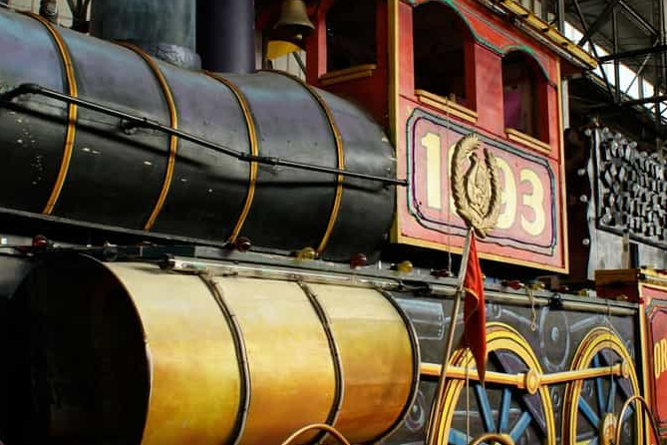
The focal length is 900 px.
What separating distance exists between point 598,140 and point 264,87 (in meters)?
3.17

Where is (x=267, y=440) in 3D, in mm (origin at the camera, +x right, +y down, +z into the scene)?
(-183, 604, 2494)

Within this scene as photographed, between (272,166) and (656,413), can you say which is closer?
(272,166)

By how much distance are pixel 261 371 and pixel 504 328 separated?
184 cm

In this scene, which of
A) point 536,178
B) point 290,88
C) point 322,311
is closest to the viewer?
point 322,311

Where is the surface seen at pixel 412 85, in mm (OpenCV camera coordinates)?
(380, -663, 4343)

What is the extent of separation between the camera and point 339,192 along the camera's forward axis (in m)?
3.77

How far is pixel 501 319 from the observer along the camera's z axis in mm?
4003

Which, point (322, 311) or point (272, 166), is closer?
point (322, 311)

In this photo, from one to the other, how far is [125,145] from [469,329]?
130cm

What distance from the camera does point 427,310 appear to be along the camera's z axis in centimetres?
346

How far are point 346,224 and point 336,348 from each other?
1.22 m

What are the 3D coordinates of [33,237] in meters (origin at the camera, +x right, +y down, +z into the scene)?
(-0.96, 0.05, 2.84)

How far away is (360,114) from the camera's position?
413cm

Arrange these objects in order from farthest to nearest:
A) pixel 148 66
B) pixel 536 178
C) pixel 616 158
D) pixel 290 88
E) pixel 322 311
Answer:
pixel 616 158
pixel 536 178
pixel 290 88
pixel 148 66
pixel 322 311

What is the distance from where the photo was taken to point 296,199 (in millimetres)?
3625

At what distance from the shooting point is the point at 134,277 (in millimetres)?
2268

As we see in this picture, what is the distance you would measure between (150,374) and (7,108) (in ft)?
3.42

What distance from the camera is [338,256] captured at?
3943mm

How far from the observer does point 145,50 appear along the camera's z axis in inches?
142

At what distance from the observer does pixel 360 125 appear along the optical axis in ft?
13.2

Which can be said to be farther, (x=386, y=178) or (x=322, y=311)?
(x=386, y=178)

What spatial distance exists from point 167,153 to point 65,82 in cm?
43
